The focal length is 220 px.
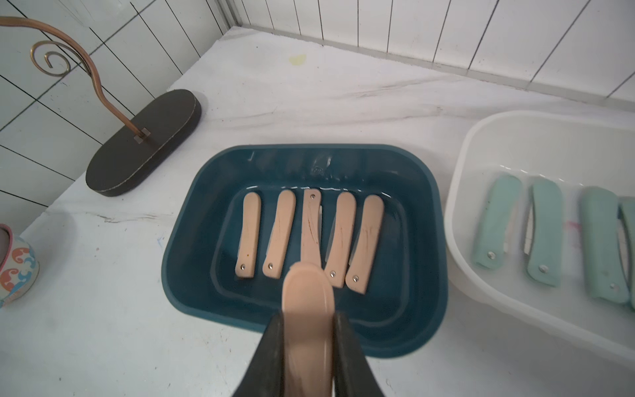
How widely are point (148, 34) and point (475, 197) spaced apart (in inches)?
24.15

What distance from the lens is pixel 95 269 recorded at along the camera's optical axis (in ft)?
1.00

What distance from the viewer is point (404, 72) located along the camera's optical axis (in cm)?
34.6

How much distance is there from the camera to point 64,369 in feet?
0.83

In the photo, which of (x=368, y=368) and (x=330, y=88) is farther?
(x=330, y=88)

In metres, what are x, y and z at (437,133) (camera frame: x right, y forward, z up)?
(0.165, 0.287, 0.078)

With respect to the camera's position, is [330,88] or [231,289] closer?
[231,289]

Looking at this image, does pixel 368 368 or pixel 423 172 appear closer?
pixel 368 368

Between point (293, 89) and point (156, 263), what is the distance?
1.048 feet

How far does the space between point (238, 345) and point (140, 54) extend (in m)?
0.53

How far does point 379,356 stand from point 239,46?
562 millimetres

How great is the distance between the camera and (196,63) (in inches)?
19.32

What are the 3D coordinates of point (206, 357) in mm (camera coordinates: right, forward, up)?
(-105, 227, -152)

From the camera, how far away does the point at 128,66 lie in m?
0.43

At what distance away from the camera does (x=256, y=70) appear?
0.43m

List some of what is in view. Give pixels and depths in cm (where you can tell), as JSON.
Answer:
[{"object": "dark blue storage box", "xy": [179, 247], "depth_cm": 22.2}, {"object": "patterned cup", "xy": [13, 268]}, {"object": "peach-pink fruit knife", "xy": [308, 302], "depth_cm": 9.2}]

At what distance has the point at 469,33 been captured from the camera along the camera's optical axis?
0.31 metres

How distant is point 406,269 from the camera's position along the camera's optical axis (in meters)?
0.21
